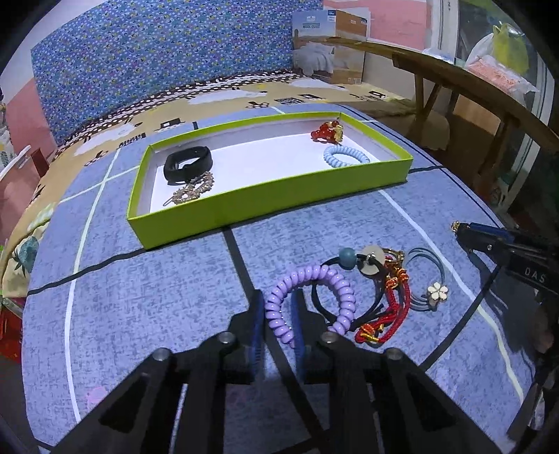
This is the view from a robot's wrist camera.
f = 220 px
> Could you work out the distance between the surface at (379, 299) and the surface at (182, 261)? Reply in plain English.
The segment joining the surface at (379, 299) and the surface at (182, 261) has a length of 138mm.
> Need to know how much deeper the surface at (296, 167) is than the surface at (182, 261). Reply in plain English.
The depth gap between the surface at (182, 261) and the farther surface at (296, 167) is 76mm.
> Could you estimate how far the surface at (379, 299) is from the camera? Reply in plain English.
The surface at (379, 299) sits 122mm from the camera.
